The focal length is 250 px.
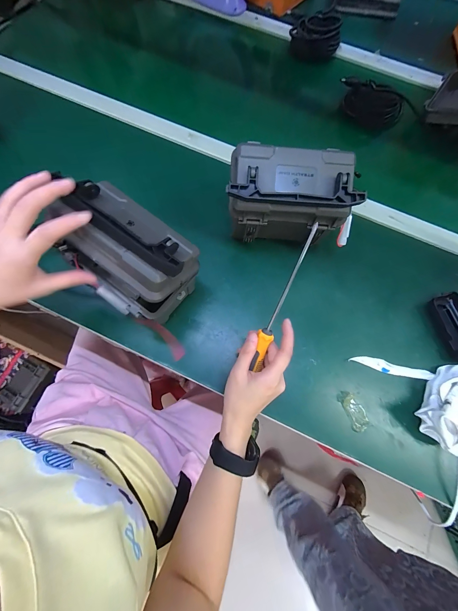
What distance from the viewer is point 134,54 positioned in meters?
0.710

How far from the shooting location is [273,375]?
315 millimetres

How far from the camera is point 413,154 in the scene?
589 millimetres

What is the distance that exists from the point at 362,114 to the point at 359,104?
2.1 cm

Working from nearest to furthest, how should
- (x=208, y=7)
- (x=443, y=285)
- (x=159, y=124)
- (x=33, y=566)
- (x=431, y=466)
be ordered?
1. (x=33, y=566)
2. (x=431, y=466)
3. (x=443, y=285)
4. (x=159, y=124)
5. (x=208, y=7)

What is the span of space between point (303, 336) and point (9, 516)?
0.371 meters

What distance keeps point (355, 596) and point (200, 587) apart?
13.97 inches

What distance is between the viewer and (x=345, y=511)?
85.7 centimetres

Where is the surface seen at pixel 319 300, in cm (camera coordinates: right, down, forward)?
(15.4, -0.8, 42.9)

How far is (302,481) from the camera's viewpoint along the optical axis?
93.3cm

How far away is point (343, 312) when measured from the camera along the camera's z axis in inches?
16.74

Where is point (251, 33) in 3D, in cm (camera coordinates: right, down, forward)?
(5.9, -71.3, 66.2)

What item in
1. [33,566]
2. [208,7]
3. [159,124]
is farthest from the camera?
[208,7]

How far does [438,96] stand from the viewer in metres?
0.549

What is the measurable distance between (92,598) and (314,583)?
614mm

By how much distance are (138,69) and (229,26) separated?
308 millimetres

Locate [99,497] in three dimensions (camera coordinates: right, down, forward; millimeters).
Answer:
(-116, 171, 225)

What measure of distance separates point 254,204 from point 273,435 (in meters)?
0.919

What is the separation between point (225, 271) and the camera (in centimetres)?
43.9

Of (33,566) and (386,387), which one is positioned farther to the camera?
(386,387)

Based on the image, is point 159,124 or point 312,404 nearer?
point 312,404

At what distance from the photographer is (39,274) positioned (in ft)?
0.923

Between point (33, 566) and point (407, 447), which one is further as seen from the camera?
point (407, 447)
